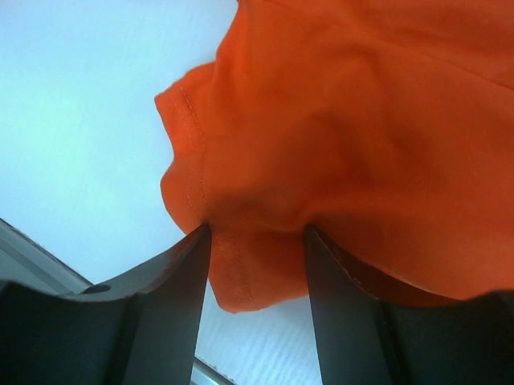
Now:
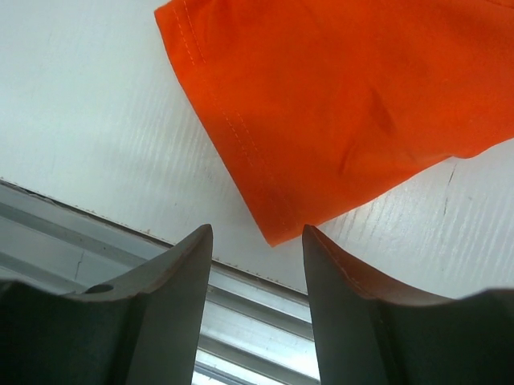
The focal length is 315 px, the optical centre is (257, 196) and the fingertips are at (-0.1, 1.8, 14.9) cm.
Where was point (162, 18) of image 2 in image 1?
[162, 105]
